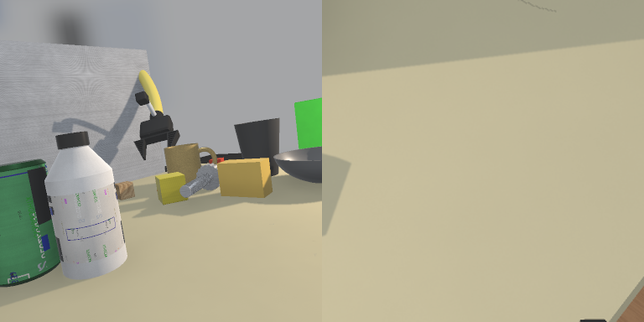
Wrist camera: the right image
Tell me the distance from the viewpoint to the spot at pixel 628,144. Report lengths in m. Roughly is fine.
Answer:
Around 0.22 meters.
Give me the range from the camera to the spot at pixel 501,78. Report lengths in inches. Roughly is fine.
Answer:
Around 9 inches.
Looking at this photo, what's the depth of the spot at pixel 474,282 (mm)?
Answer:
Around 201 millimeters.
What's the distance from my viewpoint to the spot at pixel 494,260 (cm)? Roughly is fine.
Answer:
Around 20 centimeters.
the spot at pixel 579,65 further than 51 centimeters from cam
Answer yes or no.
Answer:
No.
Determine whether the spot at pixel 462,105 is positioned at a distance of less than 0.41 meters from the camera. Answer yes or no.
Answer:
Yes.
